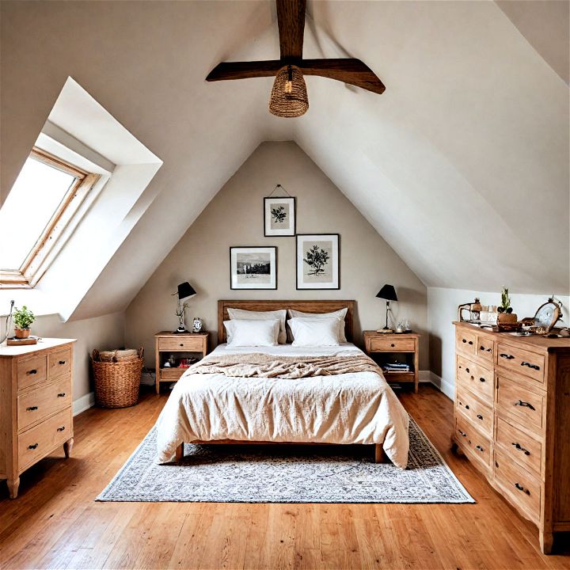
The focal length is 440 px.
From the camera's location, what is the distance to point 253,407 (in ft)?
10.2

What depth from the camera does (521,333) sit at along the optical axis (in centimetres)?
256

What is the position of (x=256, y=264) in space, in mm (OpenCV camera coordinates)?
(-352, -253, 5543)

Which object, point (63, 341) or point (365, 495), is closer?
point (365, 495)

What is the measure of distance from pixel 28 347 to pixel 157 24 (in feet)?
6.95

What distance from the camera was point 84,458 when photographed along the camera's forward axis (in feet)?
10.5

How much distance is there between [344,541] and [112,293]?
3.43 m

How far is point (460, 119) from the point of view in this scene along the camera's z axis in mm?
2287

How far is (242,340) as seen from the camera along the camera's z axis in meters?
4.98

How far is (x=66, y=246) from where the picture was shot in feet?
12.7

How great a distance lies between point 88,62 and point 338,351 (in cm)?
333

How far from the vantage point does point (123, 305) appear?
211 inches

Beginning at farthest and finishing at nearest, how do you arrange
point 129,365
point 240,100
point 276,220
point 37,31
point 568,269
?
point 276,220
point 129,365
point 240,100
point 568,269
point 37,31

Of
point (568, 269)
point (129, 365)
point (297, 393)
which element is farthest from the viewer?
point (129, 365)

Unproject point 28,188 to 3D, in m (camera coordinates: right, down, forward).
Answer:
(-1.91, -0.71, 3.29)

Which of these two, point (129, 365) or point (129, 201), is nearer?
point (129, 201)

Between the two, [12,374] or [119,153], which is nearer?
[12,374]

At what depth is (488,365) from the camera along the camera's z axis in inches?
109

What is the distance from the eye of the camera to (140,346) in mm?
5539

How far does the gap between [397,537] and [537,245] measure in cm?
178

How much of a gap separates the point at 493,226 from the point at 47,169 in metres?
3.19

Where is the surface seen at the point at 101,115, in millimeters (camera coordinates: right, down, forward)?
(-1089, -1005, 2633)

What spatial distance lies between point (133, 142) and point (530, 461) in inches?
121
